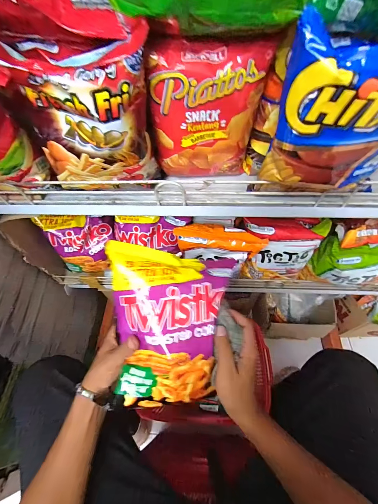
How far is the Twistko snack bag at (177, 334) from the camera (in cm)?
33.0
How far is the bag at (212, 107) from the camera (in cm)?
30.3
